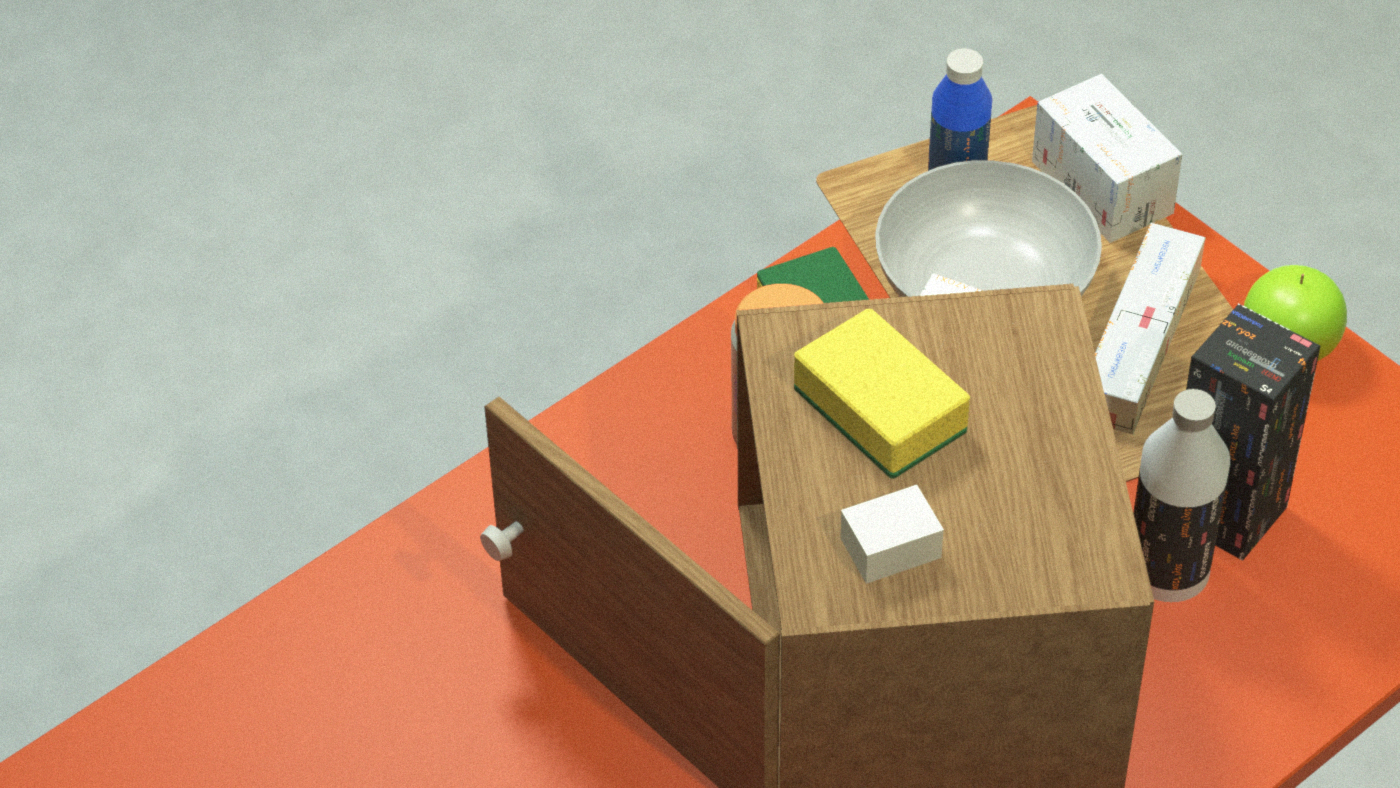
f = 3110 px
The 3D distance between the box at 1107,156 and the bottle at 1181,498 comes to 0.42 m.
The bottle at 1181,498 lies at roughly 2.30 m from the camera.
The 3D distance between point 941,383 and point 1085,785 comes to 0.32 m.
